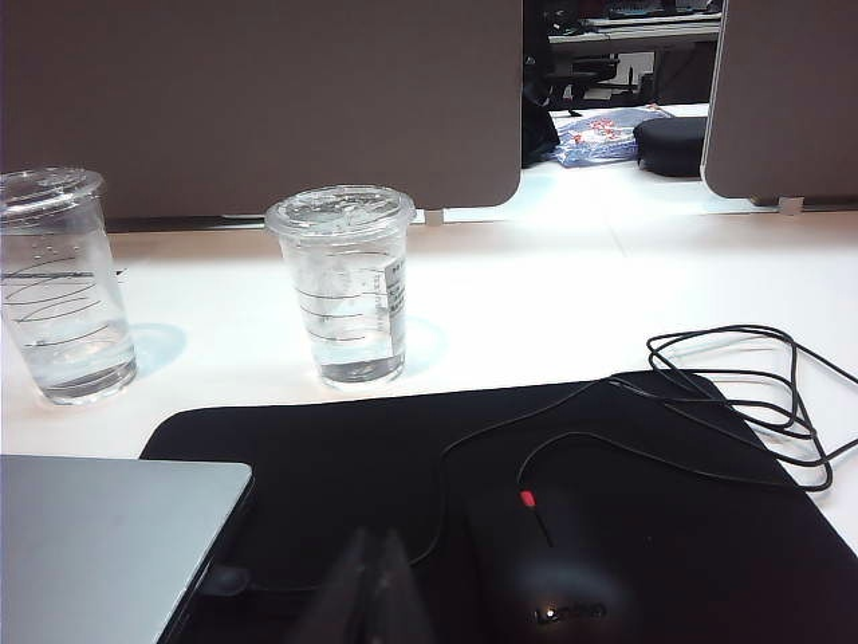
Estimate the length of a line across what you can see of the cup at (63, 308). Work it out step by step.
Actual span ≈ 15.7 cm
Edge pixels: (38, 171), (81, 401)
Span in the image = sqrt((81 - 38)^2 + (401 - 171)^2) = 234 px
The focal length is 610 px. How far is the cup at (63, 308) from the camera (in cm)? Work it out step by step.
Distance = focal length * actual span / span in the image = 610 * 15.7 / 234 = 40.9 cm
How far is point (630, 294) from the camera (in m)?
0.535
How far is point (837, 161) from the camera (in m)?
0.653
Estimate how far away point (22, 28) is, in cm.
63.9
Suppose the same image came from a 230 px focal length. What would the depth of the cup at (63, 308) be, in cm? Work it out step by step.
Distance = focal length * actual span / span in the image = 230 * 15.7 / 234 = 15.4 cm
